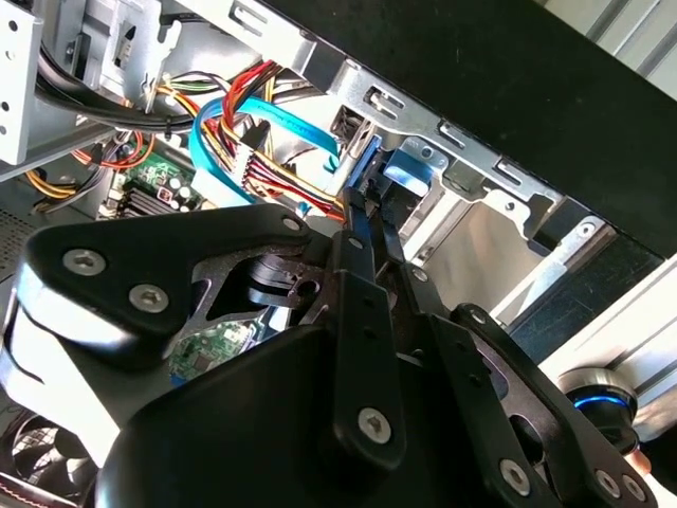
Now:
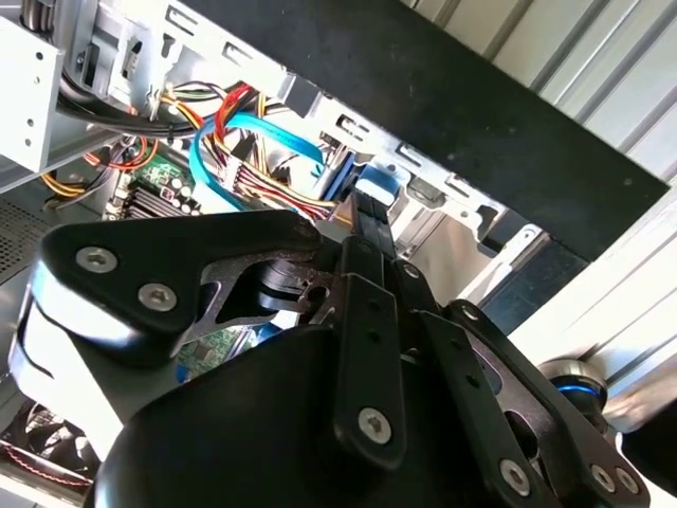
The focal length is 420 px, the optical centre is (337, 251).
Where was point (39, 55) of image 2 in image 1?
[13, 25]
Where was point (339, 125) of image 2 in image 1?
[367, 100]
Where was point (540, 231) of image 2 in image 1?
[602, 224]
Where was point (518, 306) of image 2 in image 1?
[574, 312]
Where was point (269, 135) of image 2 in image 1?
[279, 123]
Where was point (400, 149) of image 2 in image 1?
[440, 128]
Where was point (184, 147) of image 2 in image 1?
[183, 144]
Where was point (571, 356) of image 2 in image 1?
[597, 364]
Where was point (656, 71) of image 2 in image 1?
out of view
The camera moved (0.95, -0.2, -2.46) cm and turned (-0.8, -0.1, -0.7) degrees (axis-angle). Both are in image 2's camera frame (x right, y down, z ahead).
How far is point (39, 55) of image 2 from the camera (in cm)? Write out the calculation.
Same point in image 1: (13, 25)
Lens distortion: small
Corrected for the turn = (13, 25) rotated by (0.8, 0.1, 0.7) degrees = (15, 14)
Parallax in y = 14 - 55 = -41 px
Pixels from centre = 14 - 251 = -237 px
Depth = (focal length × move down - pixels from centre × move ahead) / parallax = (420 × (-0.2) - (-237) × (-2.46)) / (-41) = (-84 - 583.02) / (-41) = -667.02 / (-41) = 16.3 cm
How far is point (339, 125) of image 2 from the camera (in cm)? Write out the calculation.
Same point in image 1: (367, 100)
Lens distortion: small
Corrected for the turn = (367, 100) rotated by (0.8, 0.1, 0.7) degrees = (370, 94)
Parallax in x = 370 - 339 = 31 px
Pixels from centre = 370 - 337 = 33 px
Depth = (focal length × move right - pixels from centre × move ahead) / parallax = (420 × 0.95 - 33 × (-2.46)) / 31 = (399 - (-81.18)) / 31 = 480.18 / 31 = 15.5 cm
